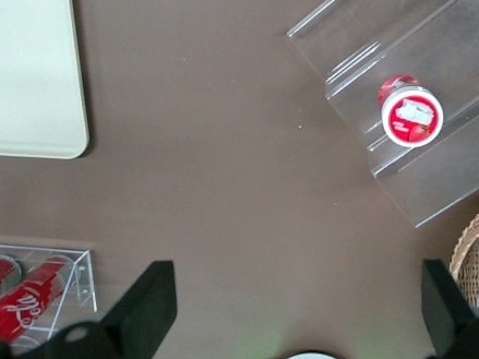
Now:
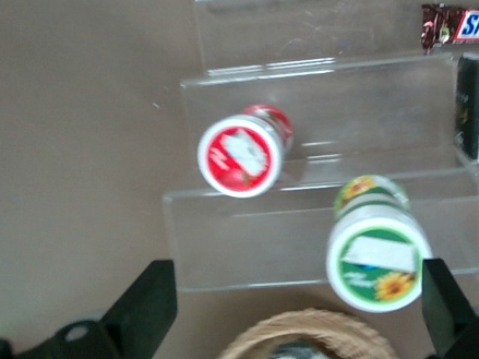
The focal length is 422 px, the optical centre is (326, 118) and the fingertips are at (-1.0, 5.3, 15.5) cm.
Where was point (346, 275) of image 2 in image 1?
out of view
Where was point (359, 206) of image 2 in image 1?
out of view
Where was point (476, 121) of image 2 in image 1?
out of view
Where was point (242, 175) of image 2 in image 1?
[421, 127]
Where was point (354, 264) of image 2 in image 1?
out of view
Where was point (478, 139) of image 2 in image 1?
out of view
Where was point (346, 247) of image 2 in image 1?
out of view
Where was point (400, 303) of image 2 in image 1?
out of view
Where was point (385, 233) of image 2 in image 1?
out of view
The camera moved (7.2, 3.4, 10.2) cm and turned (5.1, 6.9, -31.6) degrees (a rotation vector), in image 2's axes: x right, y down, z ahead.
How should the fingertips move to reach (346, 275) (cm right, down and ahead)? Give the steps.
Same point in image 1: out of view, so can't triangulate
Estimated depth: about 22.0 cm
Right of the camera = (x - centre x) * depth / focal length = (346 - 326) * 22.0 / 422 = 1.0 cm
Down from the camera = (y - centre y) * depth / focal length = (275 - 118) * 22.0 / 422 = 8.2 cm
From the fingertips = (right, down, depth) - fingertips = (1.0, 8.2, 22.0) - (-1.0, 5.3, 15.5) = (2.0, 2.9, 6.5) cm
If I closed now, would that point be between the fingertips? no
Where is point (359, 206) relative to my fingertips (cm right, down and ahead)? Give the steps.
Same point in image 1: out of view, so can't triangulate
Estimated depth: about 24.0 cm
Right of the camera = (x - centre x) * depth / focal length = (359 - 326) * 24.0 / 422 = 1.9 cm
Down from the camera = (y - centre y) * depth / focal length = (206 - 118) * 24.0 / 422 = 5.0 cm
From the fingertips = (right, down, depth) - fingertips = (1.9, 5.0, 24.0) - (-1.0, 5.3, 15.5) = (2.9, -0.3, 8.5) cm
If I closed now, would that point be between the fingertips? no
